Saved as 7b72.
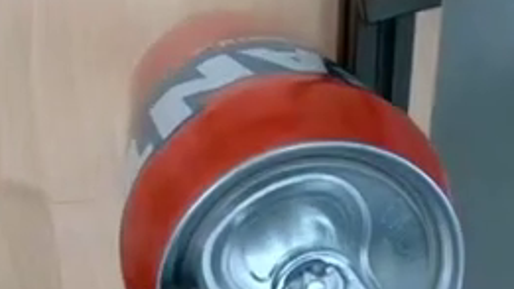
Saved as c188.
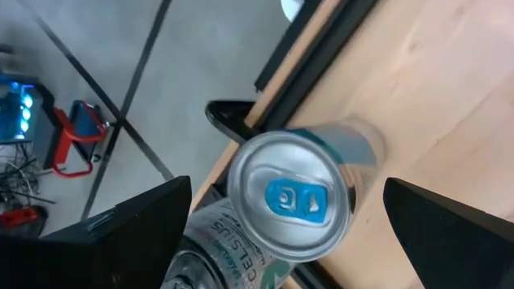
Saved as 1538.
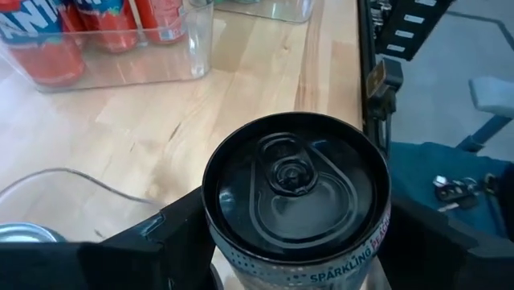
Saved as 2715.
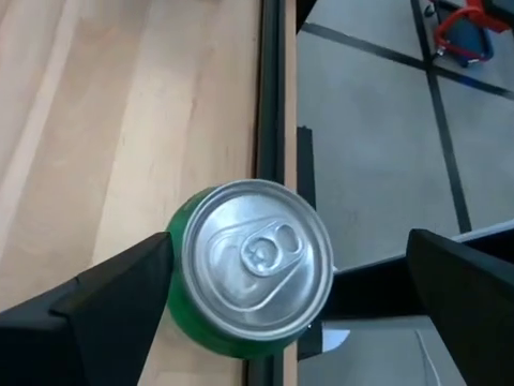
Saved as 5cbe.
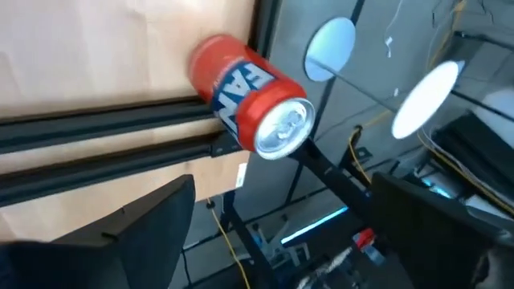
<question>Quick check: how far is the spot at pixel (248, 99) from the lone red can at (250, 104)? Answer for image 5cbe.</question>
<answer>0.5 centimeters</answer>
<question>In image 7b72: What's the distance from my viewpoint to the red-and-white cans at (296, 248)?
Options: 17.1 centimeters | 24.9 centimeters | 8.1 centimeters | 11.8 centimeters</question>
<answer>11.8 centimeters</answer>
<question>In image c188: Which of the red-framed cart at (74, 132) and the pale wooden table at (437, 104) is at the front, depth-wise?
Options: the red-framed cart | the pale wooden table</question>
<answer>the pale wooden table</answer>
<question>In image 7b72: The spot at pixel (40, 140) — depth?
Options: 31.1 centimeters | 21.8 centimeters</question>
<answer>21.8 centimeters</answer>
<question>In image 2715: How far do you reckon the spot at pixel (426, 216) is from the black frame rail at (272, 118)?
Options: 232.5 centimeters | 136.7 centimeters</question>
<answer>136.7 centimeters</answer>
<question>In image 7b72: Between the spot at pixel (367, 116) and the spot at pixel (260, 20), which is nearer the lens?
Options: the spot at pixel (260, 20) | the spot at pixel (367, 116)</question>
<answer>the spot at pixel (367, 116)</answer>
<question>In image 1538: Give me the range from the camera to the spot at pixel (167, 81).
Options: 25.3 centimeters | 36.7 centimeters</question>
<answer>36.7 centimeters</answer>
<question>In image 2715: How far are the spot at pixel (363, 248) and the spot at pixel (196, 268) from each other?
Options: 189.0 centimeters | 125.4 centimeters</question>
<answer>125.4 centimeters</answer>
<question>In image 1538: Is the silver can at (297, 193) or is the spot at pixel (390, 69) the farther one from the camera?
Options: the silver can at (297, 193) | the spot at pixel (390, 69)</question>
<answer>the spot at pixel (390, 69)</answer>
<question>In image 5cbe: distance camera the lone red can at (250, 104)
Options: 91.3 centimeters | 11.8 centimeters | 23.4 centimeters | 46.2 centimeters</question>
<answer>23.4 centimeters</answer>
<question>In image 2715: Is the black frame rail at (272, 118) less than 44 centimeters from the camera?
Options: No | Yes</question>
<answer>Yes</answer>
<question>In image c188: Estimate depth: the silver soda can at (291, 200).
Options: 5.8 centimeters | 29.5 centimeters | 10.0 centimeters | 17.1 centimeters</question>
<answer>10.0 centimeters</answer>
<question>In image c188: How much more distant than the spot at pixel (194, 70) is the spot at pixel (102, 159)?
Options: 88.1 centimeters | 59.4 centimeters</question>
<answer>59.4 centimeters</answer>
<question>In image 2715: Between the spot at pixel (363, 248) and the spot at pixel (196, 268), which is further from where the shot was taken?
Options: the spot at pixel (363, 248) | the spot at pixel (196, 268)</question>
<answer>the spot at pixel (363, 248)</answer>
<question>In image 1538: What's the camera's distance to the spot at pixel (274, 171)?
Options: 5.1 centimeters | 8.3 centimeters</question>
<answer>8.3 centimeters</answer>
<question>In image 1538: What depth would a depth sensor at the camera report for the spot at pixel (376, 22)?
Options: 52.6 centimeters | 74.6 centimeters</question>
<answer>74.6 centimeters</answer>
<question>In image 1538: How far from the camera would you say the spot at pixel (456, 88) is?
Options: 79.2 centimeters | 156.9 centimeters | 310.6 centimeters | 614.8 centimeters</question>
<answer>156.9 centimeters</answer>
